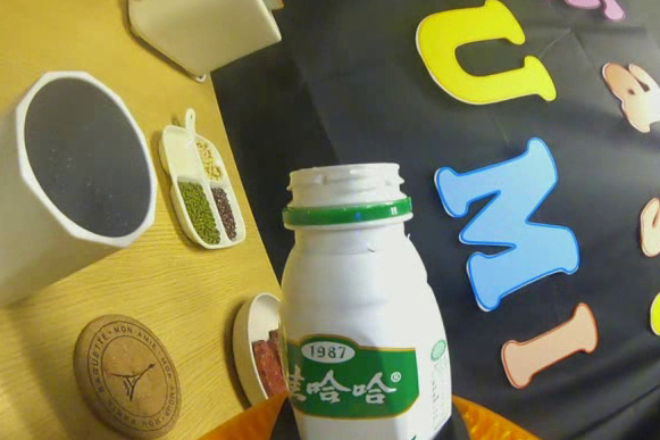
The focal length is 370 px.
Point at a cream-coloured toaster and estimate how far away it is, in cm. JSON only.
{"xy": [206, 9], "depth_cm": 34.0}
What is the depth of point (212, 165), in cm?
50.6
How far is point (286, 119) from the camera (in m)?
0.75
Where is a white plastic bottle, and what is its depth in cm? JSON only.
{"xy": [364, 341], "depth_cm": 9.5}
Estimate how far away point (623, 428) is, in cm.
72.0
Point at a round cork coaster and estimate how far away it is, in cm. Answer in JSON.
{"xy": [128, 376], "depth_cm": 18.6}
